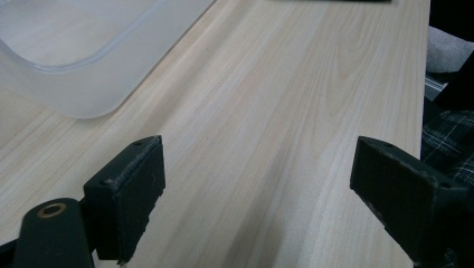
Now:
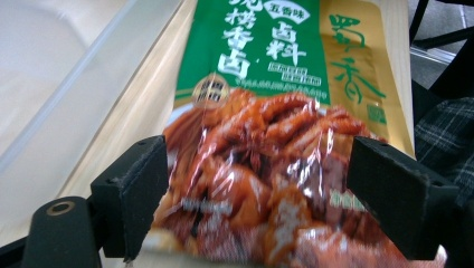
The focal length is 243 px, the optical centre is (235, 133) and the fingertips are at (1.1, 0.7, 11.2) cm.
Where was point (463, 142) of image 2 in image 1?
[463, 148]
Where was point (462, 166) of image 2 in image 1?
[461, 165]
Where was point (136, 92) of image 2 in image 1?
[186, 45]
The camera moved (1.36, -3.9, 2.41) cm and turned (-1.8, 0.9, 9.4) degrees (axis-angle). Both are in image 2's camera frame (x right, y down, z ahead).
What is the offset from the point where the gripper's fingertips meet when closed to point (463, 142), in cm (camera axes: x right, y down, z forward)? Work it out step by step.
Same point in image 1: (463, 148)
Lens distortion: small
With the camera's turn undone = (463, 148) rotated by (1.8, -0.9, -9.4) degrees = (455, 104)
Parallax in y = 104 - 142 = -38 px
Pixels from centre = 104 - 133 = -29 px
Depth = (focal length * move down - pixels from centre * move ahead) / parallax = (243 * (-3.9) - (-29) * 2.41) / (-38) = (-947.7 - (-69.89)) / (-38) = -877.81 / (-38) = 23.1 cm
Right of the camera ~ 21.9 cm
Down from the camera ~ 0.9 cm
Offset = (right, down, depth) - fingertips = (21.9, 0.9, 23.1) - (1.1, 0.7, 11.2) = (20.8, 0.2, 11.9) cm
Between the fingers? no
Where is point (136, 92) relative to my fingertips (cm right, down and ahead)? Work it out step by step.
Same point in image 1: (186, 45)
Lens distortion: small
With the camera's turn undone = (186, 45) rotated by (1.8, -0.9, -9.4) degrees = (167, 46)
Parallax in y = 46 - 92 = -46 px
Pixels from centre = 46 - 133 = -87 px
Depth = (focal length * move down - pixels from centre * move ahead) / parallax = (243 * (-3.9) - (-87) * 2.41) / (-46) = (-947.7 - (-209.67)) / (-46) = -738.03 / (-46) = 16.0 cm
Right of the camera = (x - centre x) * depth / focal length = (136 - 235) * 16.0 / 243 = -6.5 cm
Down from the camera = (y - centre y) * depth / focal length = (92 - 133) * 16.0 / 243 = -2.7 cm
Offset = (right, down, depth) - fingertips = (-6.5, -2.7, 16.0) - (1.1, 0.7, 11.2) = (-7.6, -3.4, 4.8) cm
Between the fingers? no
